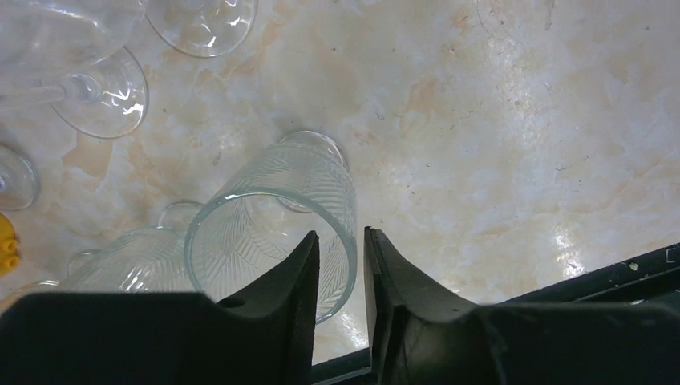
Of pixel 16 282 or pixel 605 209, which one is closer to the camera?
pixel 605 209

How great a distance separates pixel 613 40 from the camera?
199mm

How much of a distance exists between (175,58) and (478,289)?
27.1 centimetres

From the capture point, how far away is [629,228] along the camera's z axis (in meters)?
0.246

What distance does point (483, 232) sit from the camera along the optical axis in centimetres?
25.2

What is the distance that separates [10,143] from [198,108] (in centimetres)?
14.0

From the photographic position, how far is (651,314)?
0.109ft

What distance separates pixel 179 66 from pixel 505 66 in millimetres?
201

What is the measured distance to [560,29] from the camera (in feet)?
0.650

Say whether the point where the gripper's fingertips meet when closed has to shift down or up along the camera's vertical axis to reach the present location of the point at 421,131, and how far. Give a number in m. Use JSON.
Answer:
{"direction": "up", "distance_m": 0.059}

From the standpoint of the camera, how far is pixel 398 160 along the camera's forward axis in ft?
0.764

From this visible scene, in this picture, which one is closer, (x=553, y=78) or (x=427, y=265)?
(x=553, y=78)

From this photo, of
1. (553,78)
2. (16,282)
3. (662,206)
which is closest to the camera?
(553,78)

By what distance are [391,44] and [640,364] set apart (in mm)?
203

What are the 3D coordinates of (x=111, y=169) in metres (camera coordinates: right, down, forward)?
(-0.167, -0.016, 0.244)

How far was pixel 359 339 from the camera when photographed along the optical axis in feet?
0.978

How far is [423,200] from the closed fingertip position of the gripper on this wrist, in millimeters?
111

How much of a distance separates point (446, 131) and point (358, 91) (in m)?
0.063

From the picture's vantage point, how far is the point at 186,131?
23.2 cm

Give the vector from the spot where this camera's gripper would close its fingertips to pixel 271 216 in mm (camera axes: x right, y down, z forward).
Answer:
(-54, -2, 102)

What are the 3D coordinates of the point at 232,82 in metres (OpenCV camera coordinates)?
(-0.072, -0.070, 0.218)

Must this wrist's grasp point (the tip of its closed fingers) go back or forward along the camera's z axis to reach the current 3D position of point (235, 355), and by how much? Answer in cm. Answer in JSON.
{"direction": "back", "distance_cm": 10.2}

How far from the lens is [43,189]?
0.253 m

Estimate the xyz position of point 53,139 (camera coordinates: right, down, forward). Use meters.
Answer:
(-0.203, -0.037, 0.237)

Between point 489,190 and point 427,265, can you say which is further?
point 427,265

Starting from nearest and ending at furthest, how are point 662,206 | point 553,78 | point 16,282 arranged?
point 553,78 < point 662,206 < point 16,282

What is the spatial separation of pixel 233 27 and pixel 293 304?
0.185 metres
